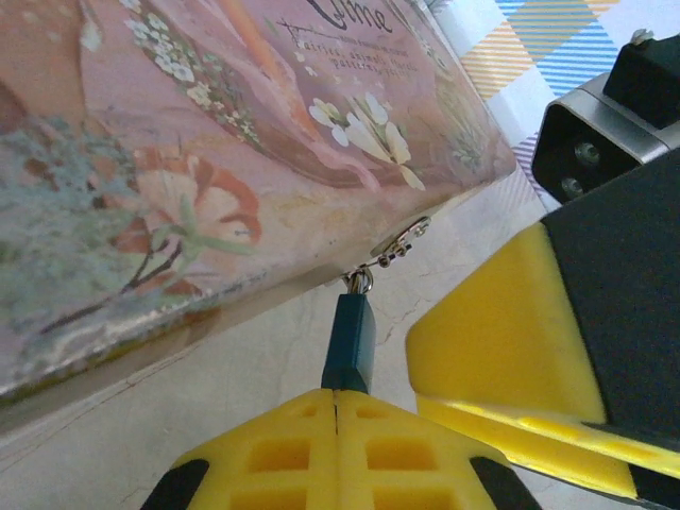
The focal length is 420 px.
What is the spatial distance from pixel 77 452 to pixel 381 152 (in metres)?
0.108

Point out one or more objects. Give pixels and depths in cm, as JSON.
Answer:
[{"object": "pink box", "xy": [159, 159], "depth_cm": 5.6}]

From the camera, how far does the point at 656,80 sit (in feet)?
0.392

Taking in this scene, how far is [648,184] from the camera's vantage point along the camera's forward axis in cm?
7.1

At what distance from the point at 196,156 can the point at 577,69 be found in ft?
2.252

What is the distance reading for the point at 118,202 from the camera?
0.049 m

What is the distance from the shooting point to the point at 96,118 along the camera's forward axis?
0.052 m

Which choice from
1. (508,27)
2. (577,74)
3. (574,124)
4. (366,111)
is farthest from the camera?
(508,27)

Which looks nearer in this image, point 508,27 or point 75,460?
point 75,460

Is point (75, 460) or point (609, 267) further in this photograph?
point (75, 460)

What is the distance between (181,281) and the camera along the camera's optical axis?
0.165ft

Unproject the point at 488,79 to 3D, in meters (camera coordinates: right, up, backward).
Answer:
(0.247, 0.284, -0.663)

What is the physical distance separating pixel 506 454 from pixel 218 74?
12.4 centimetres

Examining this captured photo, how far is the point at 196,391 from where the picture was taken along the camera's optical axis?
132mm

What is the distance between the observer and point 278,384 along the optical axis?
154 mm

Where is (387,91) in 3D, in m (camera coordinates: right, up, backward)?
(0.016, 0.049, -0.124)

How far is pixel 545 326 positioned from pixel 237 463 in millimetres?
53

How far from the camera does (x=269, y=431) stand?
0.072 m
